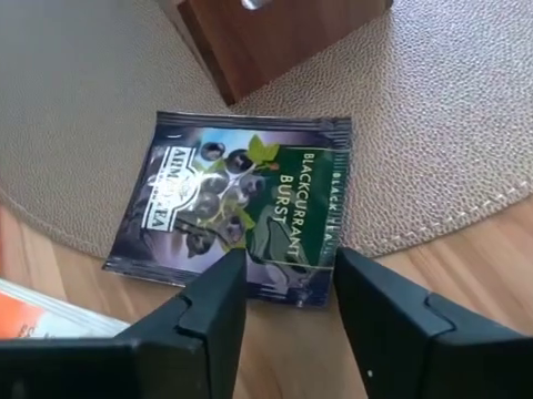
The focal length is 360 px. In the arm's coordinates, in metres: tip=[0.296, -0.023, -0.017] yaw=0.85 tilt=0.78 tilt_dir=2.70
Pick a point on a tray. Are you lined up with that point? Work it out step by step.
Tray: at (268, 32)
Where the gripper would land if it went straight down: (298, 261)
Error right in the image ≈ -0.005 m
Error up in the image ≈ 0.074 m
Image right, in the arm's axes = (cos(yaw), sin(yaw)) = (cos(0.85), sin(0.85)) = (0.660, 0.751)
Image up, in the arm's axes = (-sin(yaw), cos(yaw)) = (-0.751, 0.660)
Move = error right * image right + error up * image up = -0.005 * (0.660, 0.751) + 0.074 * (-0.751, 0.660) = (-0.059, 0.045) m
Goal = tip + move = (0.296, -0.023) + (-0.059, 0.045) = (0.237, 0.022) m
Length of the move = sqrt((-0.059)^2 + 0.045^2) = 0.074 m
Lined up (within 0.02 m)? 0.074 >= 0.02, so no
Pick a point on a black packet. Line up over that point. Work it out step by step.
Black packet: at (233, 205)
Where the gripper would land if it went straight down: (298, 261)
Error right in the image ≈ -0.021 m
Error up in the image ≈ 0.019 m
Image right, in the arm's axes = (cos(yaw), sin(yaw)) = (cos(0.85), sin(0.85)) = (0.660, 0.751)
Image up, in the arm's axes = (-sin(yaw), cos(yaw)) = (-0.751, 0.660)
Move = error right * image right + error up * image up = -0.021 * (0.660, 0.751) + 0.019 * (-0.751, 0.660) = (-0.028, -0.003) m
Goal = tip + move = (0.296, -0.023) + (-0.028, -0.003) = (0.268, -0.026) m
Length of the move = sqrt((-0.028)^2 + (-0.003)^2) = 0.028 m
Lined up to begin with (within 0.02 m)? 0.028 >= 0.02, so no
